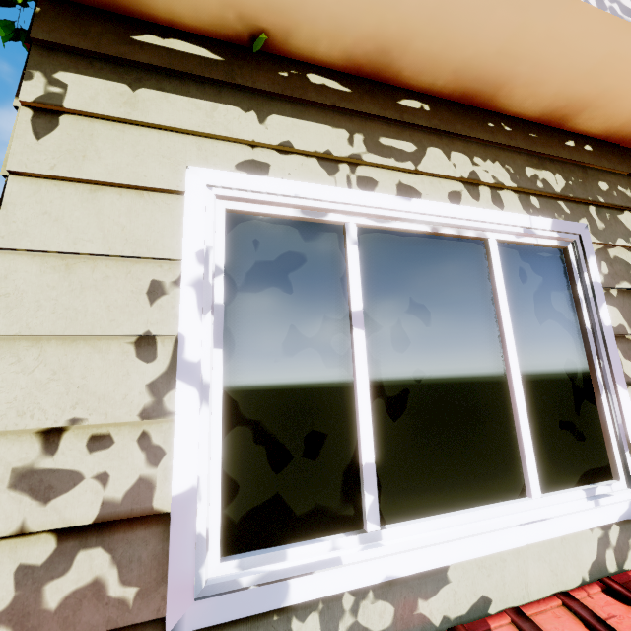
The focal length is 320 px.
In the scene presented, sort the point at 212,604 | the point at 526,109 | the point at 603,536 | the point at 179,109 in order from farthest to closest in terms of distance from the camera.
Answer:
the point at 526,109 → the point at 603,536 → the point at 179,109 → the point at 212,604

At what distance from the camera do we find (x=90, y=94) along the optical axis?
3.51 ft

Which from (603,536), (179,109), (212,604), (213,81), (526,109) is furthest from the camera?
(526,109)

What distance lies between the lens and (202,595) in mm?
875

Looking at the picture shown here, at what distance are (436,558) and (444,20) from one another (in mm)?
1997

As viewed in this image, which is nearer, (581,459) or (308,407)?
(308,407)

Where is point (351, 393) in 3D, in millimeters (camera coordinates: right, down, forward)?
(134, 292, 1176)

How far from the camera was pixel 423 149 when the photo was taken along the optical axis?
1475mm

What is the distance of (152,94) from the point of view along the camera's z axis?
114 centimetres

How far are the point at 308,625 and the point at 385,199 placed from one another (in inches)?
58.9

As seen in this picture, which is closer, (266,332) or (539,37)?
(266,332)

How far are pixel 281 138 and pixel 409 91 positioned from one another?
0.77m

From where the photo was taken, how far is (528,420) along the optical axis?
1387mm

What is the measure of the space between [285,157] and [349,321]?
0.70 metres

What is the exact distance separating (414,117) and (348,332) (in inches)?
43.0

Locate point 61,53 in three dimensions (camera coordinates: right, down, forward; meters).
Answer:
(-0.87, -0.90, 1.08)

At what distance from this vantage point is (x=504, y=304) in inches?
57.3

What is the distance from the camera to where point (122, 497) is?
861 mm

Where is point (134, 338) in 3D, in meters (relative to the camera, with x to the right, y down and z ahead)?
(-0.55, 0.07, 0.96)

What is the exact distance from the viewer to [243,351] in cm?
109

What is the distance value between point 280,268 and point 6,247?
0.81 metres

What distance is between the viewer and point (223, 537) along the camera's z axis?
96 centimetres

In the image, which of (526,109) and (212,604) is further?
(526,109)
